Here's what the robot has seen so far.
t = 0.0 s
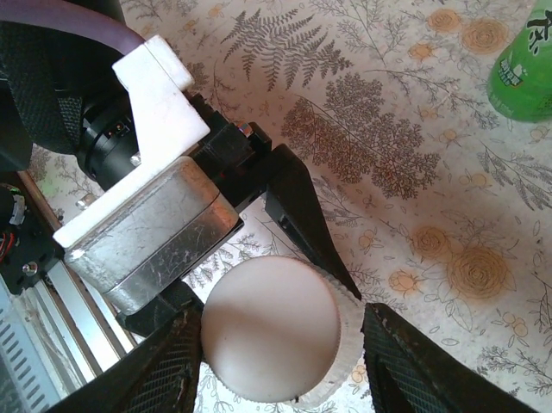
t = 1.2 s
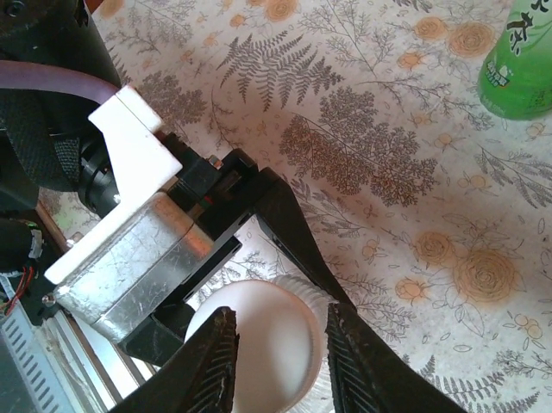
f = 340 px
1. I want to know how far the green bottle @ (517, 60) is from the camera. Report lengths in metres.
0.227 meters
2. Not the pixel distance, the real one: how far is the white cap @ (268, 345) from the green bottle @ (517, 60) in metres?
0.255 meters
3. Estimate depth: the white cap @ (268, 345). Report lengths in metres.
0.093 meters
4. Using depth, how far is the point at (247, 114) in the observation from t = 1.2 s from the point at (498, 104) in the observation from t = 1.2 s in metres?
0.237 meters
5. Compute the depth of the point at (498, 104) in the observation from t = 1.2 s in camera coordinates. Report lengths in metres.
0.269 meters
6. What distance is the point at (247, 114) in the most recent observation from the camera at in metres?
0.372 meters
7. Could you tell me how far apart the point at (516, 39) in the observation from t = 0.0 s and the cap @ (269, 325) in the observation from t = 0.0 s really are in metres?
0.279 meters
